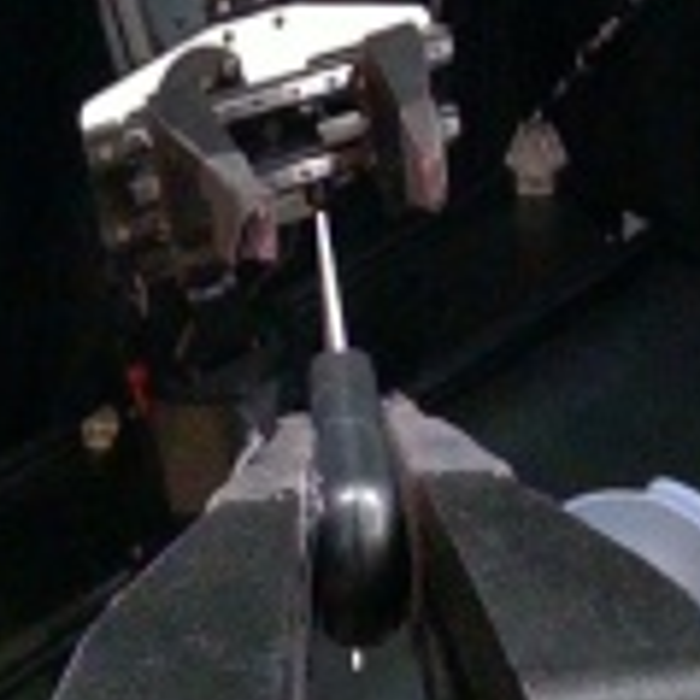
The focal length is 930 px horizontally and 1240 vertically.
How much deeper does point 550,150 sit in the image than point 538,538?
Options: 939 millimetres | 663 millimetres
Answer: 939 millimetres
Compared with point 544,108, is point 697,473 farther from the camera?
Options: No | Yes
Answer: No
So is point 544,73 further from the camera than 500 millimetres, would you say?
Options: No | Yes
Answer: Yes
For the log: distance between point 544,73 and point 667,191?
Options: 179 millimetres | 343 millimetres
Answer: 179 millimetres
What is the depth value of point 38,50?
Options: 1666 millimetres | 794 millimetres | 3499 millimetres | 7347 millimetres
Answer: 794 millimetres
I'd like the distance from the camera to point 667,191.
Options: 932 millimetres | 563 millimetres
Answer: 932 millimetres
